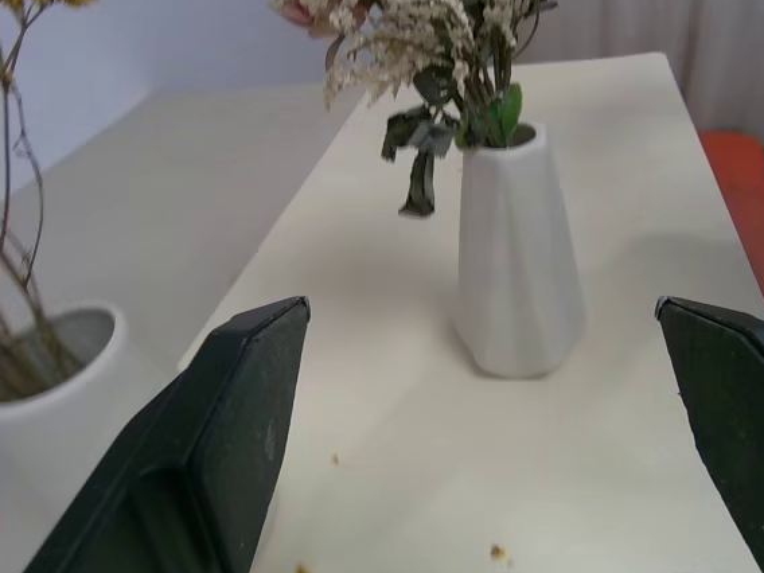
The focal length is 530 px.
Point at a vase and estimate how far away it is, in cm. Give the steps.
Pixel: (521, 311)
Edge pixels: (519, 128), (519, 377)
Span in pixels = 377 - 128 = 249 px
Actual span ≈ 13.8 cm
Depth = focal length * actual span / span in pixels = 530 * 13.8 / 249 = 29.4 cm
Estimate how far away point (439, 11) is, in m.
0.214
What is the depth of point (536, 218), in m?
0.261
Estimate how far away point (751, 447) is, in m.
0.074
